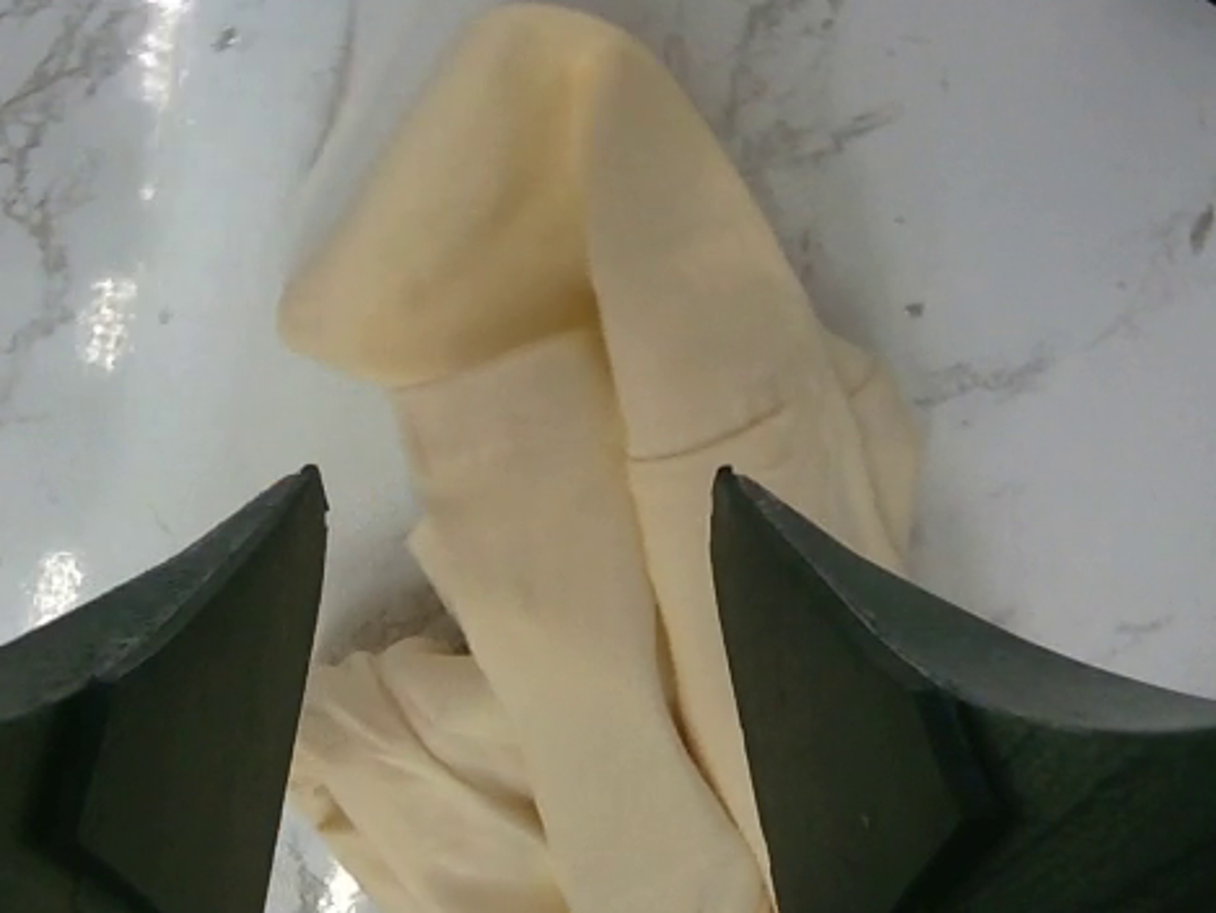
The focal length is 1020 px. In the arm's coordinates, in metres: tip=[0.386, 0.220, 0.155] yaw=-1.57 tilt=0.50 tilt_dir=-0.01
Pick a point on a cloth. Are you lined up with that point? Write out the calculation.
Cloth: pixel (558, 276)
Where the gripper would land: (514, 275)
Offset right in the image ~ 0.011 m
Offset up in the image ~ -0.001 m
Image right, in the arm's axes = (cos(yaw), sin(yaw)) = (cos(-1.57), sin(-1.57)) = (0.001, -1.000)
Image up, in the arm's axes = (-sin(yaw), cos(yaw)) = (1.000, 0.001)
Move = offset right * image right + offset up * image up = 0.011 * (0.001, -1.000) + (-0.001) * (1.000, 0.001) = (-0.001, -0.011) m
Goal = tip + move = (0.386, 0.220) + (-0.001, -0.011) = (0.385, 0.209) m
Length of the move = sqrt((-0.001)**2 + (-0.011)**2) = 0.011 m
Lined up (within 0.02 m)? 0.011 < 0.02, so yes
